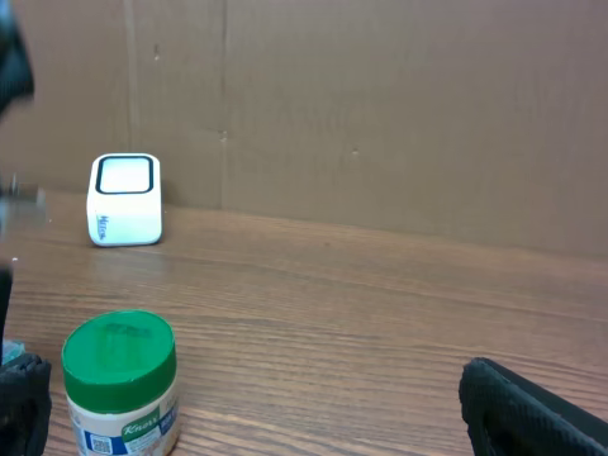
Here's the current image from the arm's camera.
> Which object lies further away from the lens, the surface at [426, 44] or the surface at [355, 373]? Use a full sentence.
Of the surface at [426, 44] and the surface at [355, 373], the camera is farther from the surface at [426, 44].
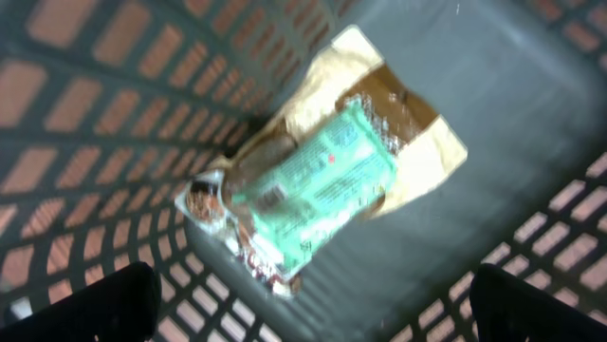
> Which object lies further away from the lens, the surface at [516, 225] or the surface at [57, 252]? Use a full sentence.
Of the surface at [516, 225] and the surface at [57, 252], the camera is farther from the surface at [516, 225].
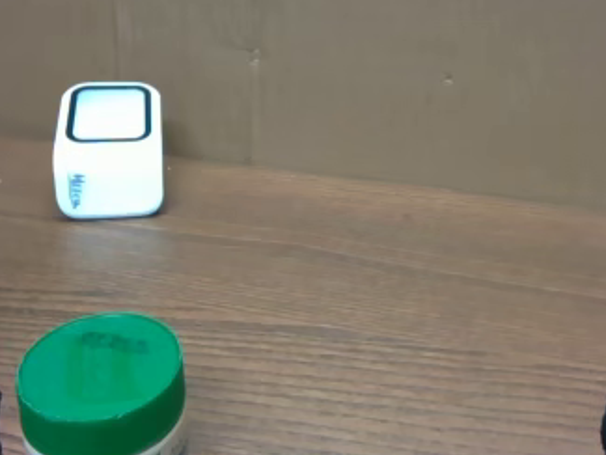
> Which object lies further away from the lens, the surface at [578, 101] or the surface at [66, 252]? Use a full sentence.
Of the surface at [578, 101] and the surface at [66, 252], the camera is farther from the surface at [578, 101].
